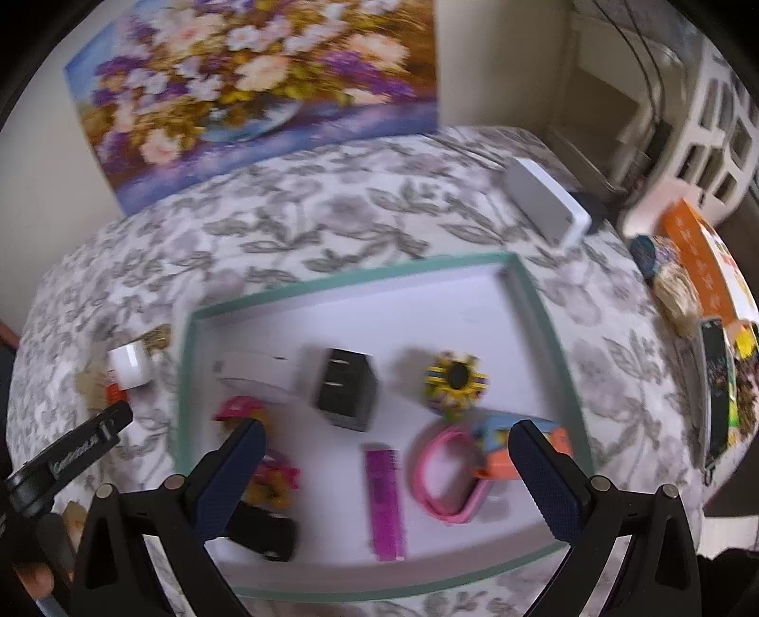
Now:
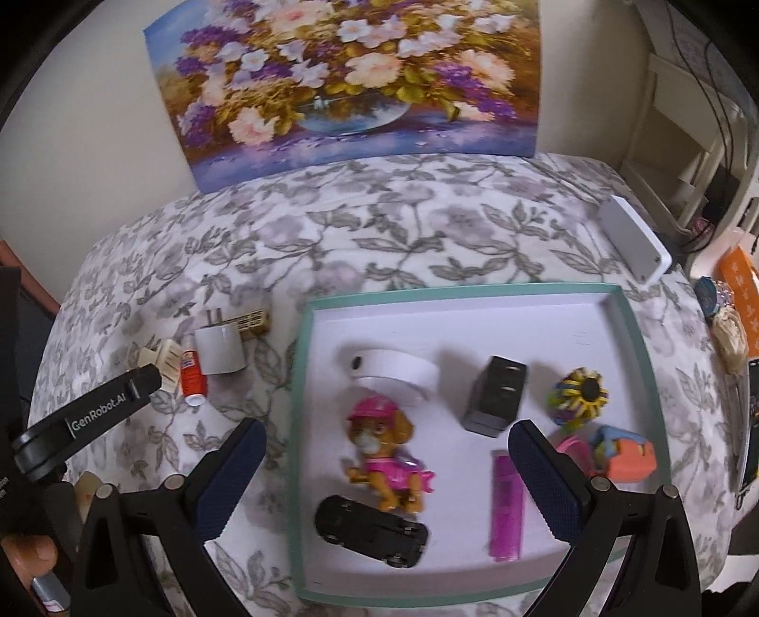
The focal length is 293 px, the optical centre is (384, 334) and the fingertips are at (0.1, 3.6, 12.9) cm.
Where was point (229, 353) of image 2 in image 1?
[138, 368]
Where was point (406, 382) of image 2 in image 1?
[260, 381]
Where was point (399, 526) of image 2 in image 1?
[268, 521]
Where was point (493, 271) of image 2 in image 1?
[369, 256]
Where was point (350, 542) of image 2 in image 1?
[234, 536]
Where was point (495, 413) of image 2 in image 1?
[332, 409]
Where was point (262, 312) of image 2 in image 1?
[162, 327]
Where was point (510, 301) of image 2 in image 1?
[384, 285]
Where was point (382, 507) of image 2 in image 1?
[253, 502]
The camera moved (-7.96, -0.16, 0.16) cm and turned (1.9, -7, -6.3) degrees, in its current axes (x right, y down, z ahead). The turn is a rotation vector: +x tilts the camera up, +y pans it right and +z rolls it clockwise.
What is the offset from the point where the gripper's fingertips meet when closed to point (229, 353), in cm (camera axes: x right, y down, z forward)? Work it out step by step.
In image 1: (138, 368)
Lens distortion: too large to triangulate
Depth by eye ≈ 22.8 cm
Right of the camera ≈ -13.4 cm
Down from the camera ≈ 1.6 cm
From the fingertips = (right, down, depth) - fingertips = (-13.4, 1.6, 22.8) - (0.1, 3.6, 12.9) = (-13.5, -2.0, 9.9) cm
Would the fingertips close on that exact spot? no
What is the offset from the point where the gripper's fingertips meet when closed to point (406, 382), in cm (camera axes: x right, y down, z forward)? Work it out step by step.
In image 1: (260, 381)
Lens distortion: too large to triangulate
Depth by eye ≈ 18.3 cm
Right of the camera = (x - centre x) × depth / focal length = (406 - 384) × 18.3 / 293 = 1.4 cm
Down from the camera = (y - centre y) × depth / focal length = (382 - 334) × 18.3 / 293 = 3.0 cm
From the fingertips = (right, down, depth) - fingertips = (1.4, 3.0, 18.3) - (0.1, 3.6, 12.9) = (1.3, -0.6, 5.4) cm
Would the fingertips close on that exact spot? no
